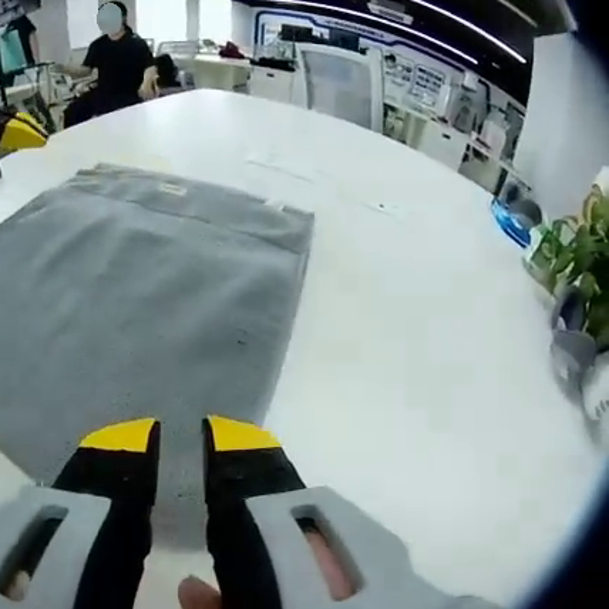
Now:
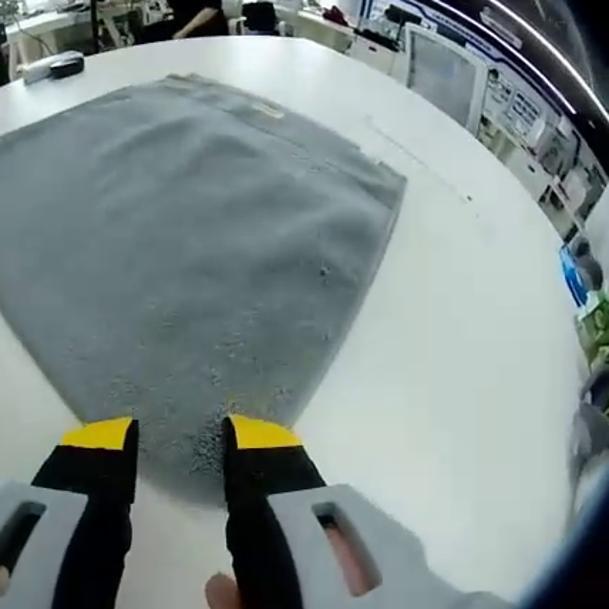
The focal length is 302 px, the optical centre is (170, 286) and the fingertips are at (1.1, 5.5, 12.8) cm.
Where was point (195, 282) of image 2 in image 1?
[132, 374]
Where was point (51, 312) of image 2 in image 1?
[22, 424]
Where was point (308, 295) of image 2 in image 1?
[232, 361]
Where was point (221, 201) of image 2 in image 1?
[143, 295]
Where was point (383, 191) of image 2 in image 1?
[289, 239]
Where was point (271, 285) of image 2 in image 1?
[198, 361]
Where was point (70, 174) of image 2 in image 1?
[8, 299]
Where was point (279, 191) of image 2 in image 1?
[192, 272]
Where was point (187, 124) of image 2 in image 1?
[101, 225]
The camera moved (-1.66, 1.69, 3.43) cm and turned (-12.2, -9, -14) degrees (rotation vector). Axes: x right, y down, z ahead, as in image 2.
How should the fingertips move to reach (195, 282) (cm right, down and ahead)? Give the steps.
Match in image 1: (132, 374)
Lens distortion: too large to triangulate
Estimated depth ~ 17.3 cm
Right of the camera = (x - centre x) * depth / focal length = (195 - 170) * 17.3 / 302 = 1.4 cm
Down from the camera = (y - centre y) * depth / focal length = (282 - 286) * 17.3 / 302 = -0.2 cm
Offset = (right, down, depth) - fingertips = (1.4, -0.2, 17.3) - (1.1, 5.5, 12.8) = (0.3, -5.7, 4.5) cm
Between the fingers? no
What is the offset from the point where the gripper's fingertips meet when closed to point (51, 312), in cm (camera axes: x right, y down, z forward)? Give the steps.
Match in image 1: (22, 424)
Lens distortion: too large to triangulate
Estimated depth ~ 16.4 cm
Right of the camera ~ -6.8 cm
Down from the camera ~ 1.5 cm
Offset = (right, down, depth) - fingertips = (-6.8, 1.5, 16.4) - (1.1, 5.5, 12.8) = (-7.9, -4.0, 3.6) cm
Between the fingers? no
